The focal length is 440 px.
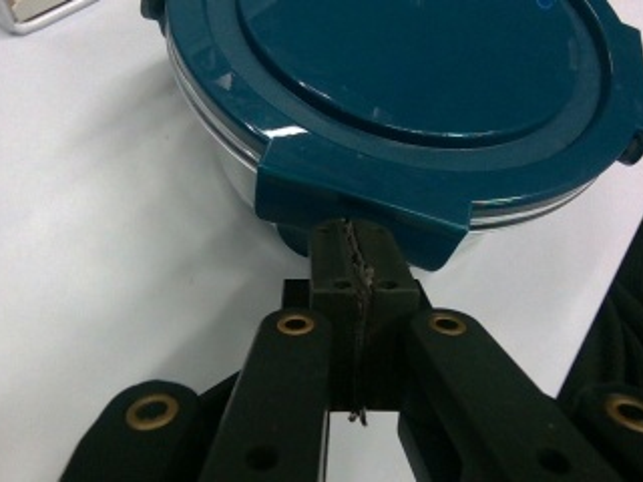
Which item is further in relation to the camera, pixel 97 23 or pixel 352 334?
pixel 97 23

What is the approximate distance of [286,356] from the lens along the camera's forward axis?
63 mm

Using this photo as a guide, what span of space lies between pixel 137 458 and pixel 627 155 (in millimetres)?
135

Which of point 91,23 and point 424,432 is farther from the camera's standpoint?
point 91,23

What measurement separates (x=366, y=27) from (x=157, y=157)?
0.102m

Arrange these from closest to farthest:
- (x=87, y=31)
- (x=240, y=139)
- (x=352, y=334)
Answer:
(x=352, y=334), (x=240, y=139), (x=87, y=31)

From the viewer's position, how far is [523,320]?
168 mm

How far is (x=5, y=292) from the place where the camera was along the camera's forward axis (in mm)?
142

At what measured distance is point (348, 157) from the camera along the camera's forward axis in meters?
0.095

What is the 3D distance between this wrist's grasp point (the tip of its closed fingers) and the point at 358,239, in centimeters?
2.8

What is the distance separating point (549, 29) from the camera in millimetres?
131

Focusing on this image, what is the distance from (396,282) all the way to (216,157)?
0.415 feet

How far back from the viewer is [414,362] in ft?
0.228

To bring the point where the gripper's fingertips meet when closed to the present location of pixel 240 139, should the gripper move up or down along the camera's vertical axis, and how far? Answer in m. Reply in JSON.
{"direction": "up", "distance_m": 0.030}

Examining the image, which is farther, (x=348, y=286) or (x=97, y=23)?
(x=97, y=23)

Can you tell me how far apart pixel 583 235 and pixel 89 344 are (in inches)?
7.83

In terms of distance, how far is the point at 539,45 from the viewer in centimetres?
12.5

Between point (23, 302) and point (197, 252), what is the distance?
5.9 centimetres

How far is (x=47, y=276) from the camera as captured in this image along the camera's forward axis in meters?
0.147

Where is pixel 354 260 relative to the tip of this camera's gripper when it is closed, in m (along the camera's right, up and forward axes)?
(0.001, 0.004, -0.031)

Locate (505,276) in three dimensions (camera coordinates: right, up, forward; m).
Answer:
(0.073, -0.014, 0.176)

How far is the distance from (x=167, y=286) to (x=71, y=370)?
0.129 feet

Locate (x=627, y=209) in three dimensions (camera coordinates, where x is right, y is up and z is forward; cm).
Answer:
(13.9, 1.4, 20.2)

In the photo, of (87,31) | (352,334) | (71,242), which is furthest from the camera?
(87,31)

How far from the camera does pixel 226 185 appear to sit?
17.5 centimetres

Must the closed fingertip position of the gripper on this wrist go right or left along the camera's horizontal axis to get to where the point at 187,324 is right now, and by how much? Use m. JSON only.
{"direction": "left", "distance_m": 0.051}

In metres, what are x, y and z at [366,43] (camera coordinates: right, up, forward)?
(0.011, 0.051, 0.112)
